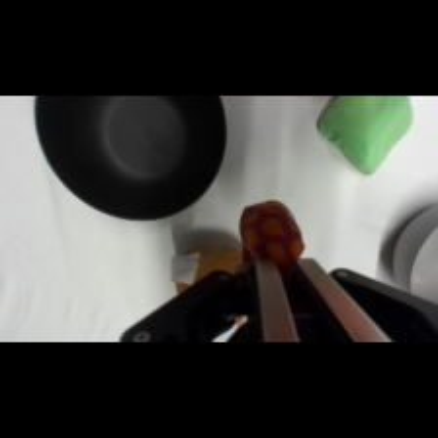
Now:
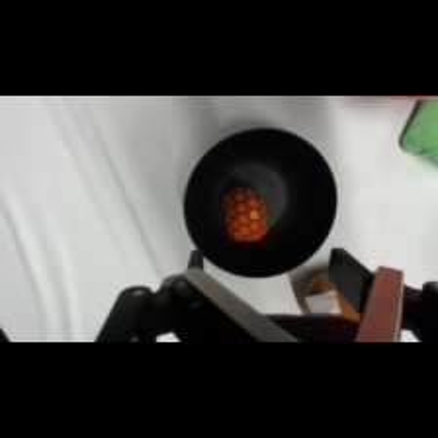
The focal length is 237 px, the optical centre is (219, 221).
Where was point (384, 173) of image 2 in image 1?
[295, 152]
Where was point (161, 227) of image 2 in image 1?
[29, 136]
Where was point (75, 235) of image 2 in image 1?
out of view
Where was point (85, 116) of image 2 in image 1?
out of view
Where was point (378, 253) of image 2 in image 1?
hidden
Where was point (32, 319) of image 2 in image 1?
out of view
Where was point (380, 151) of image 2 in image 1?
[296, 127]
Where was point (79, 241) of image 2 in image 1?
out of view
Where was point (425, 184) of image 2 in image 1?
[332, 178]
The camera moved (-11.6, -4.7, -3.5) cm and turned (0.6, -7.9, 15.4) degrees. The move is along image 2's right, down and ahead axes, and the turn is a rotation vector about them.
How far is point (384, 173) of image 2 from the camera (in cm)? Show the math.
Match in image 1: (295, 152)
Lens distortion: small
With the camera's turn undone = (295, 152) rotated by (-0.6, 7.9, -15.4) degrees = (310, 128)
Disparity in x = 310 - 384 = -74 px
Pixels from centre = 310 - 219 = 91 px
Depth = (focal length * move right - pixels from centre * move ahead) / disparity = (237 * (-11.6) - 91 * (-3.5)) / (-74) = (-2749.2 - (-318.5)) / (-74) = -2430.7 / (-74) = 32.8 cm
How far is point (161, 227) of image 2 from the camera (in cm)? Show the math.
Match in image 1: (29, 136)
Lens distortion: small
With the camera's turn undone = (29, 136) rotated by (-0.6, 7.9, -15.4) degrees = (64, 191)
Disparity in x = 64 - 161 = -97 px
Pixels from centre = 64 - 219 = -155 px
Depth = (focal length * move right - pixels from centre * move ahead) / disparity = (237 * (-11.6) - (-155) * (-3.5)) / (-97) = (-2749.2 - 542.5) / (-97) = -3291.7 / (-97) = 33.9 cm
